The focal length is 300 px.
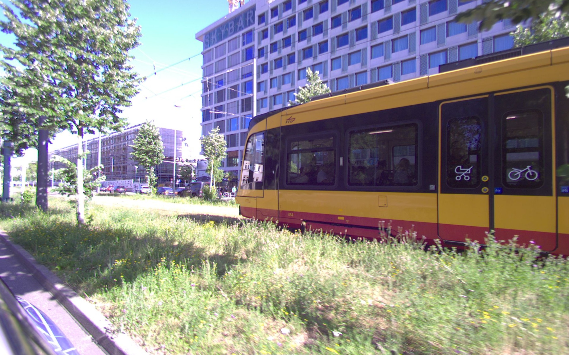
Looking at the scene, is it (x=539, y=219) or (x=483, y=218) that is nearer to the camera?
(x=539, y=219)

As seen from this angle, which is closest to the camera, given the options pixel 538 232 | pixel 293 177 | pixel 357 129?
pixel 538 232

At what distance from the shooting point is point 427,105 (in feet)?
17.3

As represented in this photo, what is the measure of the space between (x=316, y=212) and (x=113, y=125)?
6295 mm

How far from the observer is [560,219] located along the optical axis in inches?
161

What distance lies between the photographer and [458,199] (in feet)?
16.0

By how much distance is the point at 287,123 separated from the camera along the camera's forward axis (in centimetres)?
741

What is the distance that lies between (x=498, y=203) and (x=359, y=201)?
2.28 metres

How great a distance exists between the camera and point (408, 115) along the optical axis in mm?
5418

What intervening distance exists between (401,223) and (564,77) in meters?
3.13

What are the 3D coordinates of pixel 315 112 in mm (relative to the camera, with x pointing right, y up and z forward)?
(815, 1458, 6892)

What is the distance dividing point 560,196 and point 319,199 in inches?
156

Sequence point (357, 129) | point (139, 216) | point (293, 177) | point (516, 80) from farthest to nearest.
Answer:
point (139, 216) > point (293, 177) > point (357, 129) > point (516, 80)

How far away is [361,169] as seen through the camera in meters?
6.34

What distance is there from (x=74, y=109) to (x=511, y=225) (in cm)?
964

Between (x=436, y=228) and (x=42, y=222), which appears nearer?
(x=436, y=228)

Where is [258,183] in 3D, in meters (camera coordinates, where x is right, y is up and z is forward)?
(-0.59, -0.19, 8.02)

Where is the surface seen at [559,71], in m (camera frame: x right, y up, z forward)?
(3.96, 1.45, 4.20)

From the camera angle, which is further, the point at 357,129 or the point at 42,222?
the point at 42,222

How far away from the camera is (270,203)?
7651 millimetres

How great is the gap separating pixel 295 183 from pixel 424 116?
316cm

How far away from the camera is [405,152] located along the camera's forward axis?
5.88 meters

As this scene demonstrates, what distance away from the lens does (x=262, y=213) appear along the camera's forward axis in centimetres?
787
